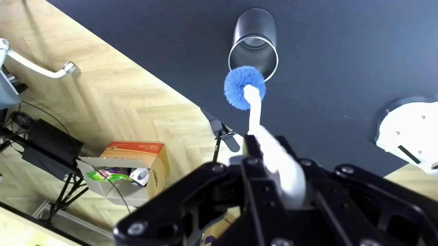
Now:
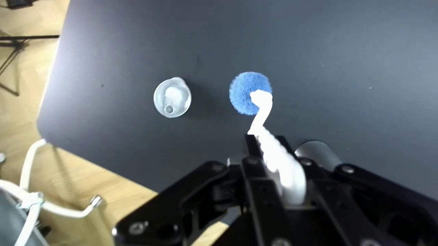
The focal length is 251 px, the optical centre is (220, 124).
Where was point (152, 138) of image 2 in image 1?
out of view
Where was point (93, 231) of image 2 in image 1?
[68, 96]
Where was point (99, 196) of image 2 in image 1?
[72, 63]
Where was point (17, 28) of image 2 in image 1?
out of view
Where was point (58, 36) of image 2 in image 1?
out of view
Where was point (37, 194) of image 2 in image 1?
[2, 39]
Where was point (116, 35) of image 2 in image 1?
out of view
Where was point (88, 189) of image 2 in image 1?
[62, 54]
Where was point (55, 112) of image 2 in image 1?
out of view
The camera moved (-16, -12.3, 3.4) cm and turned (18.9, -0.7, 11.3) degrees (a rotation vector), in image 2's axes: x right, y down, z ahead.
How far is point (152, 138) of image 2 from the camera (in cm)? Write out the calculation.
Match in image 1: out of view, so can't triangulate
Estimated depth ~ 64.5 cm
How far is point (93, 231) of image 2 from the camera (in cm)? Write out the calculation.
Match in image 1: (68, 96)
Lens distortion: small
Corrected for the turn = (68, 96) rotated by (-18.9, 0.7, -11.3) degrees = (72, 211)
Disparity in x = 72 - 93 = -21 px
Pixels from centre = 72 - 220 = -148 px
Depth = (focal length * move right - pixels from centre * move ahead) / disparity = (251 * (-16) - (-148) * 3.4) / (-21) = (-4016 - (-503.2)) / (-21) = -3512.8 / (-21) = 167.3 cm
